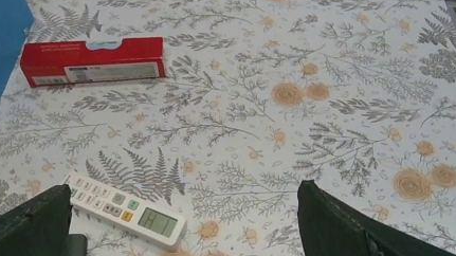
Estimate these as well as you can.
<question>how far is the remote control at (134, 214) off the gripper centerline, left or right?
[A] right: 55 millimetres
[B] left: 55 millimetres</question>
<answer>B</answer>
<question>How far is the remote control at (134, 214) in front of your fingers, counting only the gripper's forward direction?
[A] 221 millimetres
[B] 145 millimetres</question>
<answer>B</answer>
